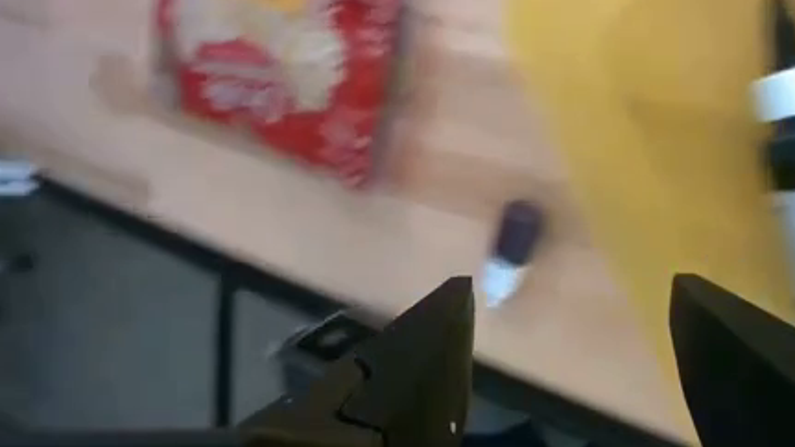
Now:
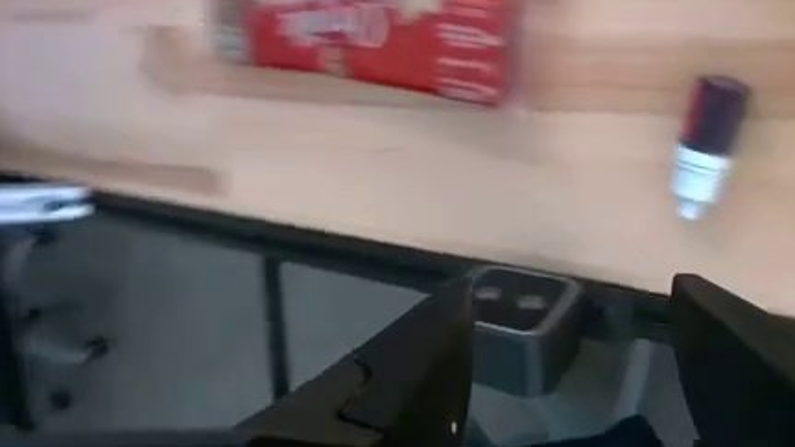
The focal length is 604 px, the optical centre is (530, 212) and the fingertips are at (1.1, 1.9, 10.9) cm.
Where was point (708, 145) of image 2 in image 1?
[507, 255]
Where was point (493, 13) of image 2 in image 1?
[363, 121]
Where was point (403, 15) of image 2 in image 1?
[295, 106]
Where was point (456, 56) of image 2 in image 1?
[333, 146]
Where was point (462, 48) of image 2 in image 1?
[338, 142]
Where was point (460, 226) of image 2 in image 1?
[338, 273]
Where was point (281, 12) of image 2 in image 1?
[203, 76]
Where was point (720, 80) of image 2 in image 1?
[522, 207]
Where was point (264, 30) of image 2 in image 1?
[190, 87]
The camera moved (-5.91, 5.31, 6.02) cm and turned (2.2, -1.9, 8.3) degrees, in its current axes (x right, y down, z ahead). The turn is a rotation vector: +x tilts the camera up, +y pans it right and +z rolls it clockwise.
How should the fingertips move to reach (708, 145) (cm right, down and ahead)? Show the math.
In image 1: (507, 255)
Lens distortion: small
With the camera's turn undone = (507, 255) rotated by (-2.2, 1.9, -8.3) degrees = (535, 280)
Parallax in x = 535 - 708 = -173 px
Pixels from centre = 535 - 530 = 5 px
Depth = (focal length × move right - pixels from centre × move ahead) / parallax = (604 × (-5.91) - 5 × 6.02) / (-173) = (-3569.64 - 30.1) / (-173) = -3599.74 / (-173) = 20.8 cm
Right of the camera = (x - centre x) × depth / focal length = (708 - 530) × 20.8 / 604 = 6.1 cm
Down from the camera = (y - centre y) × depth / focal length = (145 - 212) × 20.8 / 604 = -2.3 cm
Offset = (right, down, depth) - fingertips = (6.1, -2.3, 20.8) - (1.1, 1.9, 10.9) = (5.0, -4.2, 9.9) cm
Between the fingers? no
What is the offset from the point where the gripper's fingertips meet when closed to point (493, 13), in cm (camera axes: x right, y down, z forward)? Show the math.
In image 1: (363, 121)
Lens distortion: small
With the camera's turn undone = (363, 121) rotated by (-2.2, 1.9, -8.3) degrees = (375, 168)
Parallax in y = 168 - 13 = 155 px
Pixels from centre = 168 - 212 = -44 px
Depth = (focal length × move down - pixels from centre × move ahead) / parallax = (604 × 5.31 - (-44) × 6.02) / 155 = (3207.24 - (-264.88)) / 155 = 3472.12 / 155 = 22.4 cm
Right of the camera = (x - centre x) × depth / focal length = (493 - 530) × 22.4 / 604 = -1.4 cm
Down from the camera = (y - centre y) × depth / focal length = (13 - 212) × 22.4 / 604 = -7.4 cm
Offset = (right, down, depth) - fingertips = (-1.4, -7.4, 22.4) - (1.1, 1.9, 10.9) = (-2.5, -9.3, 11.5) cm
Between the fingers? no
